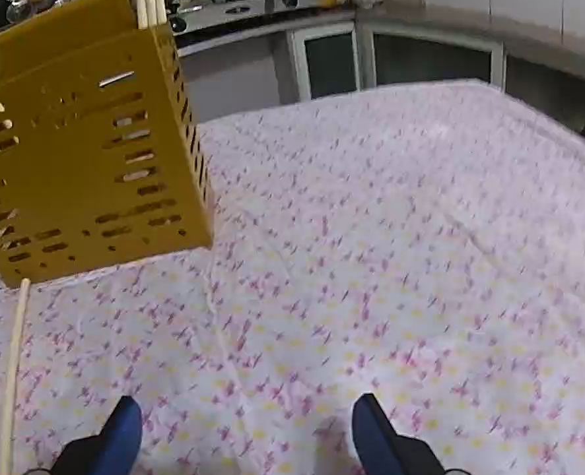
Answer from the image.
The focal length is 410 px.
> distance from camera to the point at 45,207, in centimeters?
20
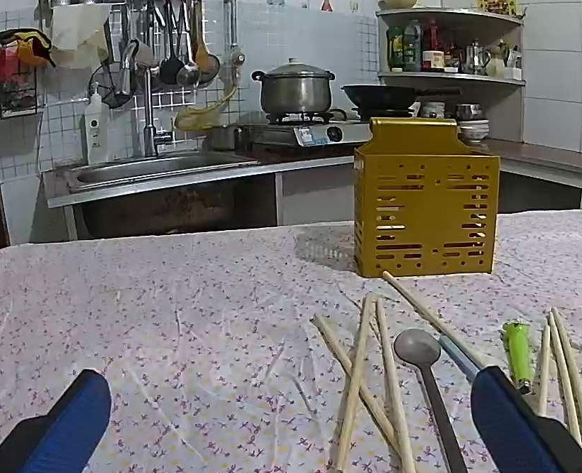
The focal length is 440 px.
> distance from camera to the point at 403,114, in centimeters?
166
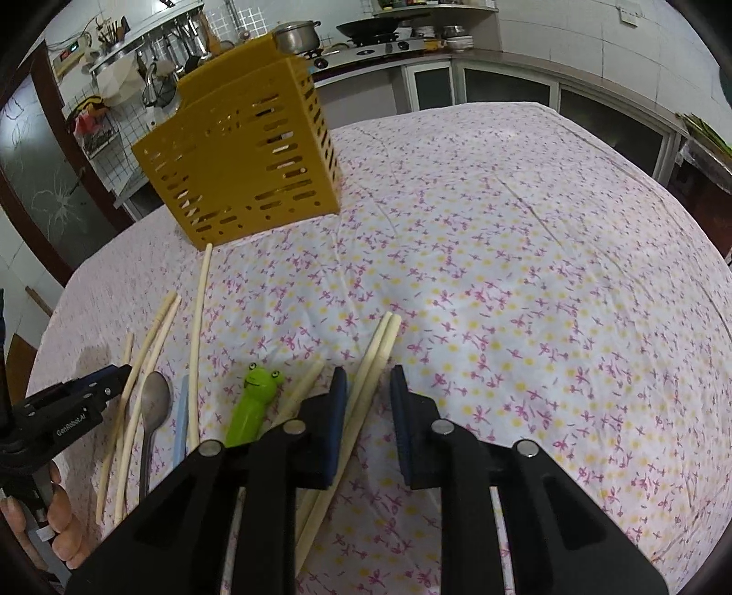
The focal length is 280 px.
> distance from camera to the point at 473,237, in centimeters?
17
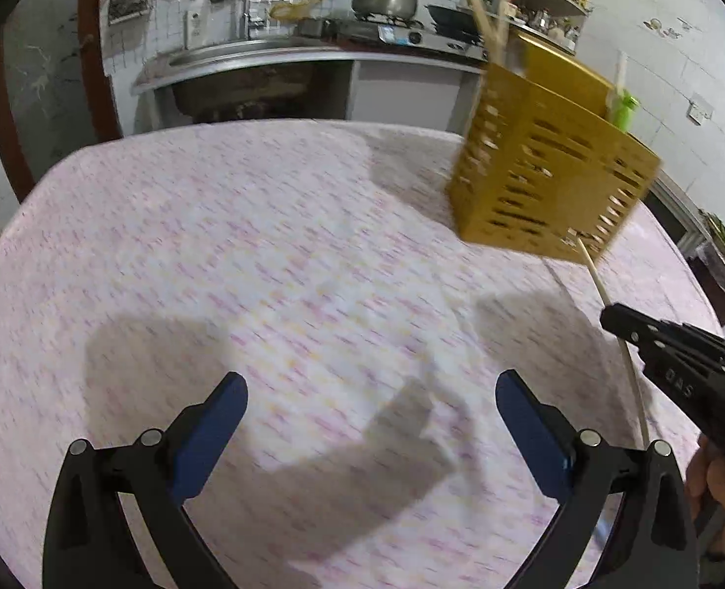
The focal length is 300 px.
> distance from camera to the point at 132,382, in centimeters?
12
